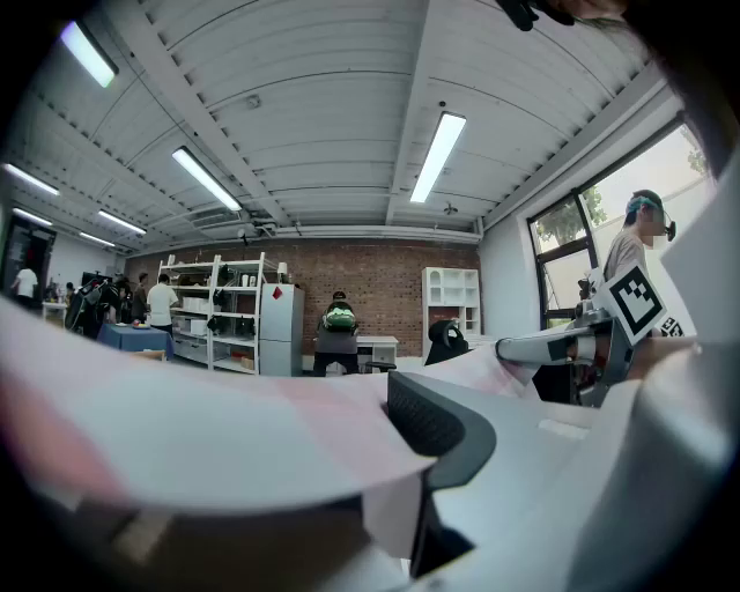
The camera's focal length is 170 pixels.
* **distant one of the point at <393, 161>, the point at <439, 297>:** The point at <439, 297>.
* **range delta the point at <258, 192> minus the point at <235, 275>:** -0.88 m.
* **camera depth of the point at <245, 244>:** 2.71 m.
